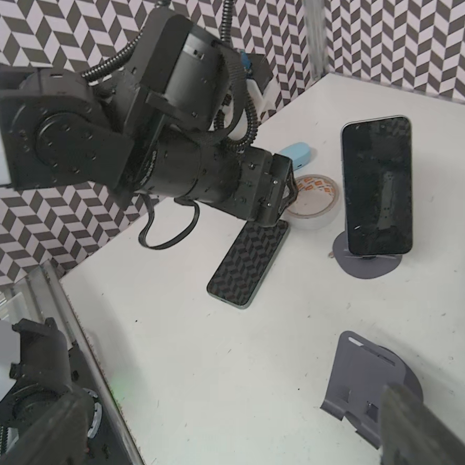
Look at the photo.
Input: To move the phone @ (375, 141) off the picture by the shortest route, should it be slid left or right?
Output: Right
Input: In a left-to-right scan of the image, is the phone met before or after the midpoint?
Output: After
